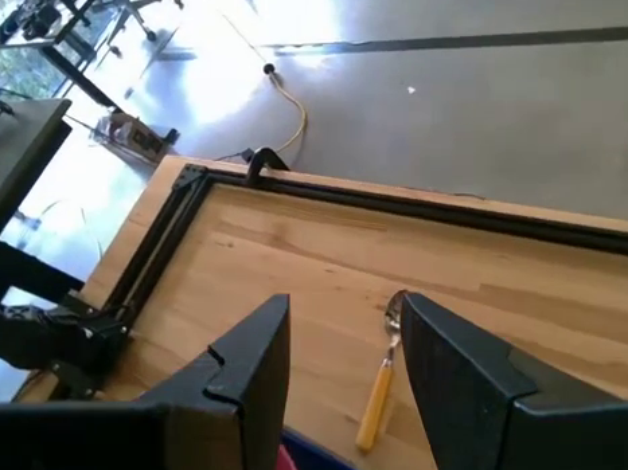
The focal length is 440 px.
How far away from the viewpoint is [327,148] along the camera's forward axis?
1.985m

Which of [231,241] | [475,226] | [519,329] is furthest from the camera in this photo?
[231,241]

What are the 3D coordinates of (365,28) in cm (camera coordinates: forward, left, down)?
(230.2, -26.9, -109.1)

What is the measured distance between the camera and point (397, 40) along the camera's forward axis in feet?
7.023

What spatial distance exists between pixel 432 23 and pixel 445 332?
91.62 inches

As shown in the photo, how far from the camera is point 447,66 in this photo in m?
1.913

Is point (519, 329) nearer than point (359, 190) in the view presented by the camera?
Yes

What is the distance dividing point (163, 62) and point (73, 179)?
1053 mm

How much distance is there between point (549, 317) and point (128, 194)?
96.78 inches

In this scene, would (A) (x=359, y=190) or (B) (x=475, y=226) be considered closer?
(B) (x=475, y=226)

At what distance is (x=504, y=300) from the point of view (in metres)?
0.511

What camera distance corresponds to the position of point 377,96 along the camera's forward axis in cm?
201.3

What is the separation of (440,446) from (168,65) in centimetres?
343.5

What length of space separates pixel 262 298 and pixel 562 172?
1239 millimetres

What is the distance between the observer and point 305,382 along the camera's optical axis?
567 millimetres

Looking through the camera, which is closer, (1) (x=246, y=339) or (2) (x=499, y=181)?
(1) (x=246, y=339)

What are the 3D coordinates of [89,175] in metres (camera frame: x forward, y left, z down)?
(2.811, 1.463, -0.390)

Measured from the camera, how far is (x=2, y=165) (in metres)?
0.956

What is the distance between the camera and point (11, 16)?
235.3 centimetres

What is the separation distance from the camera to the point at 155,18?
3.553 metres

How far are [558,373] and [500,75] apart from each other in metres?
1.954

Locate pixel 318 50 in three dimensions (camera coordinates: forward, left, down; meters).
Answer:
(2.388, -0.022, -1.014)

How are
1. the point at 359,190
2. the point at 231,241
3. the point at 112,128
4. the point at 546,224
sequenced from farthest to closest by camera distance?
the point at 112,128 > the point at 231,241 > the point at 359,190 > the point at 546,224
